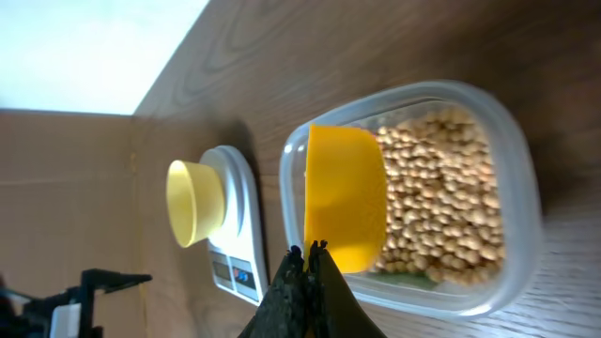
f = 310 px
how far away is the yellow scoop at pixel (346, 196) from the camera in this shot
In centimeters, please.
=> 11.5
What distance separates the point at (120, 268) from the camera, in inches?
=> 40.8
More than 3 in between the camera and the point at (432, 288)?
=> yes
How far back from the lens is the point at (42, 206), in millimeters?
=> 930
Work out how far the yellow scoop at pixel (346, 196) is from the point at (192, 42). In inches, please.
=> 23.0
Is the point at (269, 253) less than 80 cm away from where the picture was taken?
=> yes
